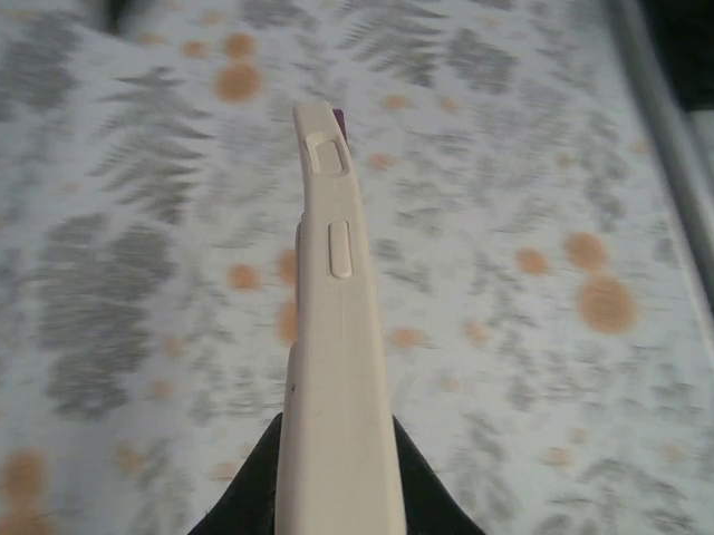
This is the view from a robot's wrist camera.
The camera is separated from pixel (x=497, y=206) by 36.2 centimetres.
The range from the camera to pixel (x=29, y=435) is 29.8 centimetres.
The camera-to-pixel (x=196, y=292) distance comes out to 33.4 centimetres.
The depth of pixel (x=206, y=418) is 30.4 centimetres.
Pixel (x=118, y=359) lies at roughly 31.6 centimetres from the camera.
